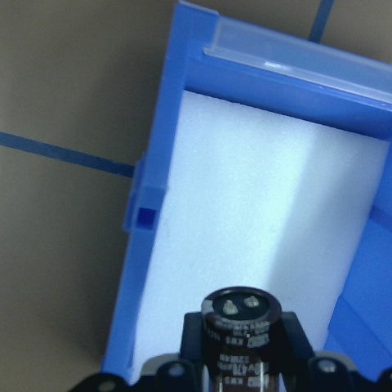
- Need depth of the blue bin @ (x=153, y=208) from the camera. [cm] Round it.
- approximately 20cm
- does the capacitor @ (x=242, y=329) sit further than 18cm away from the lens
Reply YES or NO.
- NO
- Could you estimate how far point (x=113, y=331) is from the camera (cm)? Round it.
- approximately 21cm
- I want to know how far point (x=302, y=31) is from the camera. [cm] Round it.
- approximately 29cm
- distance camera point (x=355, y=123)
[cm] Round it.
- approximately 28cm
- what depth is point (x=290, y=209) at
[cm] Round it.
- approximately 31cm
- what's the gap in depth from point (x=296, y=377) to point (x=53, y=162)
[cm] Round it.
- approximately 19cm
